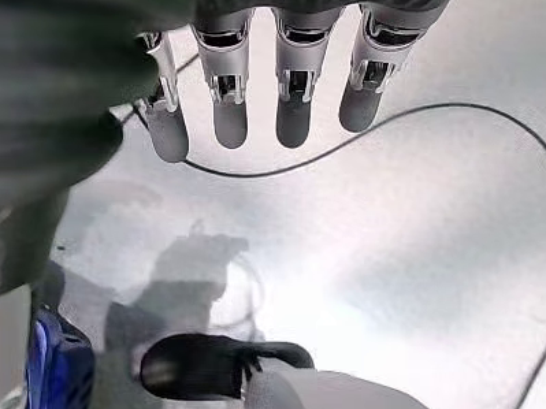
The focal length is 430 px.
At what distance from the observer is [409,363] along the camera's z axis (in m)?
0.51

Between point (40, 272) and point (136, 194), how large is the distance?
1.570ft

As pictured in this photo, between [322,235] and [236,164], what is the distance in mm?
141

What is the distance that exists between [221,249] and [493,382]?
36.1 centimetres

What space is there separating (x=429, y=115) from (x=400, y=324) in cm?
27.5

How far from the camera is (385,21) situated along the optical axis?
3.98 inches

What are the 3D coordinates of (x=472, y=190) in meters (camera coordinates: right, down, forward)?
(0.255, -0.017, 0.569)

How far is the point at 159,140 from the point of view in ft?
0.55

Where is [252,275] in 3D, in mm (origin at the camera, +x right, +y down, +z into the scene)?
(-25, 86, 513)

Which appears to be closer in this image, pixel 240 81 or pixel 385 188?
pixel 240 81

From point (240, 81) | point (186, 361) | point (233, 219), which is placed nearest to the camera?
point (240, 81)

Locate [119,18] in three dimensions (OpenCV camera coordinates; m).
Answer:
(-0.016, -0.019, 0.045)

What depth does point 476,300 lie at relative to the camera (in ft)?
1.75

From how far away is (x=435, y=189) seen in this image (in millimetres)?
564

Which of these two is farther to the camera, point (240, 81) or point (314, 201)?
point (314, 201)

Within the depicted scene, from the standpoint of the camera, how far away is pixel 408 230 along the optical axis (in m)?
0.55

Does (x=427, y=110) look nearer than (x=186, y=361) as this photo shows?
No

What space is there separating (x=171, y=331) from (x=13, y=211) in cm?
47.4

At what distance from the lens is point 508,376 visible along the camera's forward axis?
20.33 inches

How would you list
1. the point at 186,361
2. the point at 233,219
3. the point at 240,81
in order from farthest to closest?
1. the point at 233,219
2. the point at 186,361
3. the point at 240,81

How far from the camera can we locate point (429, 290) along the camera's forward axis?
52.9 cm

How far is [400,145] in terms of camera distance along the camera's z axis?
0.57 metres

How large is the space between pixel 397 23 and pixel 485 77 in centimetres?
58.6
